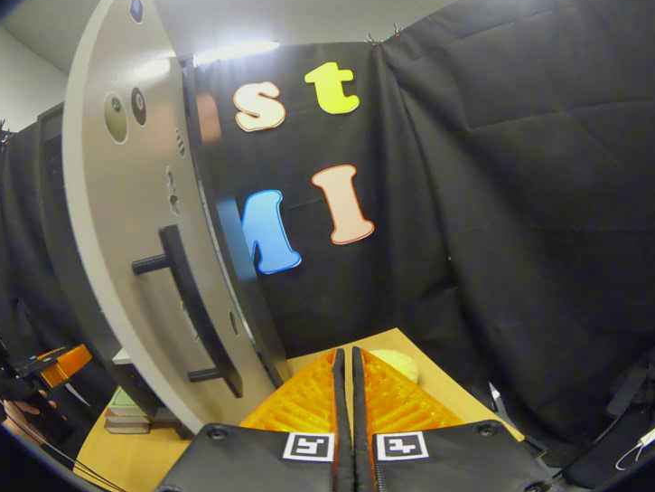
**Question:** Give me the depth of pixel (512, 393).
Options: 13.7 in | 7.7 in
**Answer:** 13.7 in

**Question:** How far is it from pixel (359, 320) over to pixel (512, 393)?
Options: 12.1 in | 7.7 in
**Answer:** 12.1 in

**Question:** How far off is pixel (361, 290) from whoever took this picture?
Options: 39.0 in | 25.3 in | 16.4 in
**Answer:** 16.4 in

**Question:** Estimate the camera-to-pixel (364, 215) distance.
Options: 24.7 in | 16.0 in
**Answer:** 16.0 in

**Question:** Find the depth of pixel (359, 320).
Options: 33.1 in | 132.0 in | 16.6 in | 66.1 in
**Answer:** 16.6 in

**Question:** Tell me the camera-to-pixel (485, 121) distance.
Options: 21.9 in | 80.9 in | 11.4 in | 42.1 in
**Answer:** 11.4 in

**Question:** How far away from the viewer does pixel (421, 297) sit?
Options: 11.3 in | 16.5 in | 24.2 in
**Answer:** 16.5 in

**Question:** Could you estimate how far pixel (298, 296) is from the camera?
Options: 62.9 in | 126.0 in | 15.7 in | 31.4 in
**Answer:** 15.7 in

